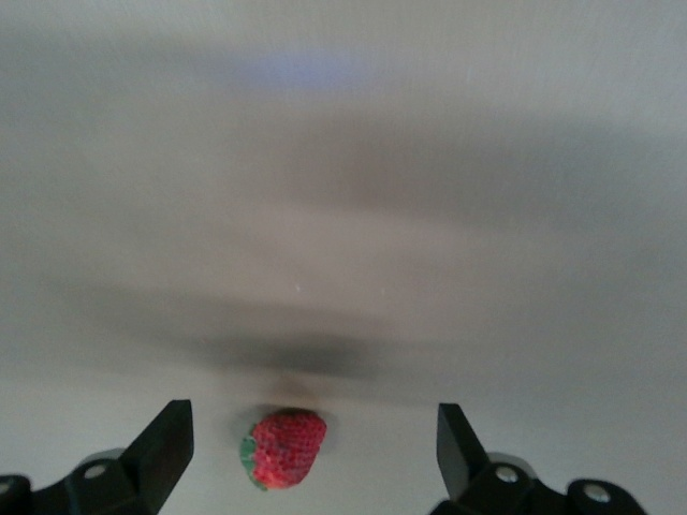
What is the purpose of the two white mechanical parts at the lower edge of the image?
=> Those parts are black, not white.
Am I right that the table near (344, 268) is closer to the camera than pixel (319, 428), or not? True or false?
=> True
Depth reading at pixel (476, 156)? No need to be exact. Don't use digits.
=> Fifteen centimetres
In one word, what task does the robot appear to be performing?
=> Picking
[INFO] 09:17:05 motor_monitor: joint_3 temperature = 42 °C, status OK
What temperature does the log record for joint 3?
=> 42 °C
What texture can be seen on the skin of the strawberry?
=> Its skin is dimpled and dotted with small seeds.
